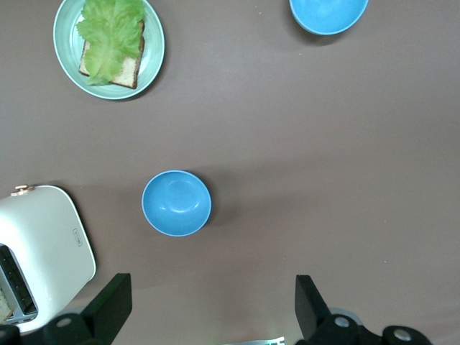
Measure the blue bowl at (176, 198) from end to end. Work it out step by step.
Actual size ≈ 13.6 cm
Edge pixels: (141, 203), (210, 203)
Apparent size = 210 - 141 = 69 px
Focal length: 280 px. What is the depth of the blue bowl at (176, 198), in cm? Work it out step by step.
Depth = focal length * actual size / apparent size = 280 * 13.6 / 69 = 55.2 cm
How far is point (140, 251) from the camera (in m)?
0.626
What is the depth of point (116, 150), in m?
0.575
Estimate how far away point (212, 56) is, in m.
0.534
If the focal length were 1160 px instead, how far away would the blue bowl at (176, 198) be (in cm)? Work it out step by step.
Depth = focal length * actual size / apparent size = 1160 * 13.6 / 69 = 228.6 cm
